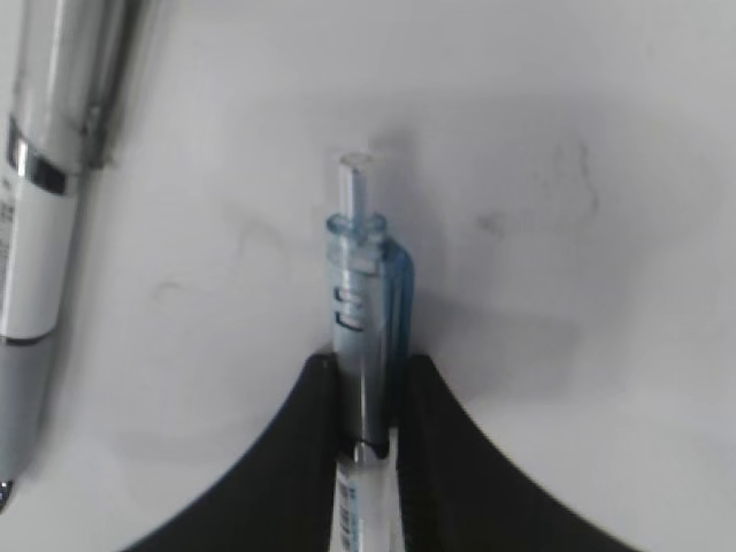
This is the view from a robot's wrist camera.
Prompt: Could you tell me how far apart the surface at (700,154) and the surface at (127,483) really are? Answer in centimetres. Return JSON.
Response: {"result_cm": 13.0}

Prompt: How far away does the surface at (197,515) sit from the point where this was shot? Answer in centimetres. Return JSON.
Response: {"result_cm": 6.7}

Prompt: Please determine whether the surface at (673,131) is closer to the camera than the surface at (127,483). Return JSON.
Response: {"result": true}

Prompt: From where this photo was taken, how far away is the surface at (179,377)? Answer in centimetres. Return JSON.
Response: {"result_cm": 11.2}

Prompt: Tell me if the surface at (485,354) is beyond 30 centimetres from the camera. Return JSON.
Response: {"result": false}

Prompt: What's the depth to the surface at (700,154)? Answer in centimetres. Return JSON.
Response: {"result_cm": 8.8}

